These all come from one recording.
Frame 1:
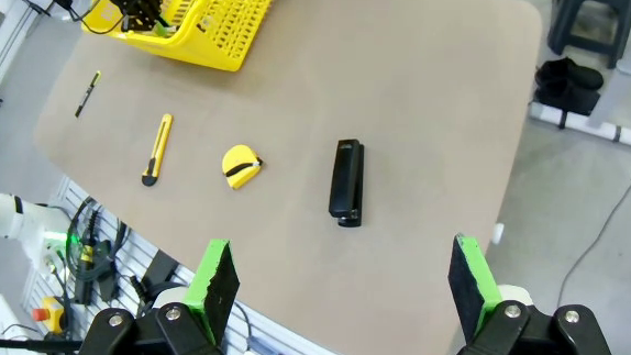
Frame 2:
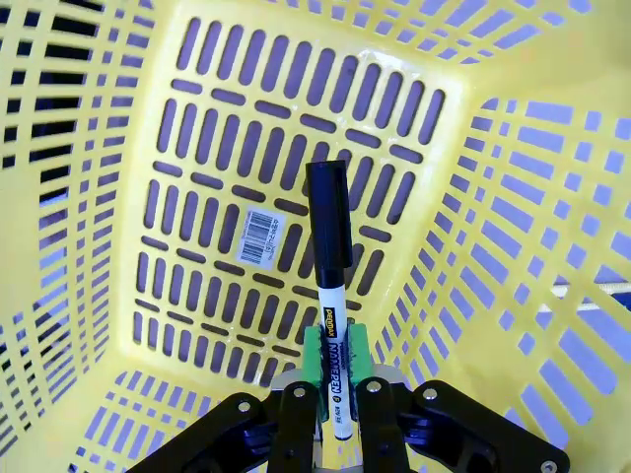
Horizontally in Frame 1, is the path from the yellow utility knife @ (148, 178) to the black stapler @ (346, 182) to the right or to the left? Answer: Right.
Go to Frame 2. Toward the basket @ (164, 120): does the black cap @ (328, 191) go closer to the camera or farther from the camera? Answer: Farther.
